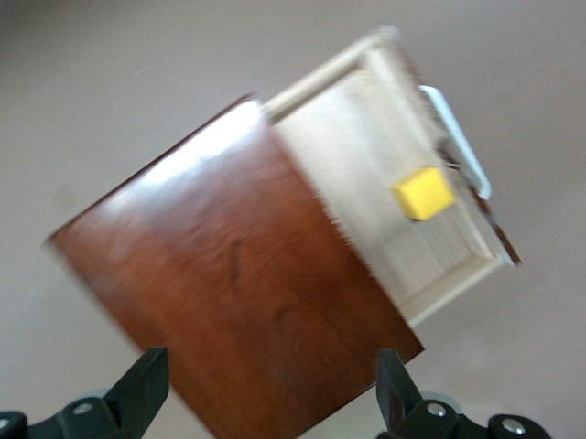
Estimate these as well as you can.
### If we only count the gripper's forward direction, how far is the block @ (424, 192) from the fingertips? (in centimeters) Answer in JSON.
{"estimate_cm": 28.3}

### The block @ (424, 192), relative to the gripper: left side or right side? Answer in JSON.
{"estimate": "right"}

